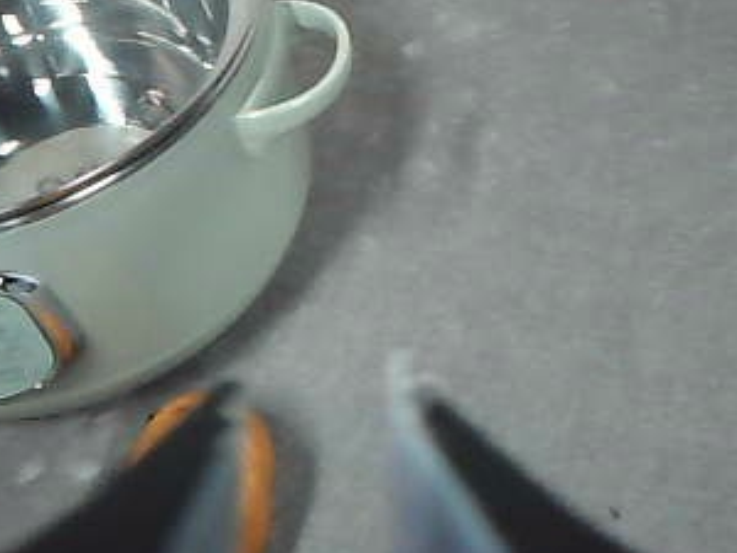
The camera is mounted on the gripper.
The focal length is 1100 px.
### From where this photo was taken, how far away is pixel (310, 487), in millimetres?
456 millimetres

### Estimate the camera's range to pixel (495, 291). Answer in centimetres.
50.4 centimetres

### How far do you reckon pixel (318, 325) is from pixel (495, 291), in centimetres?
8.2 centimetres

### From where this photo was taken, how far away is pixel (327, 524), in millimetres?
446 millimetres

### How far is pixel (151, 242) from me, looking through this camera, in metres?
0.412 metres

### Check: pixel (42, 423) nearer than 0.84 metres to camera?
yes

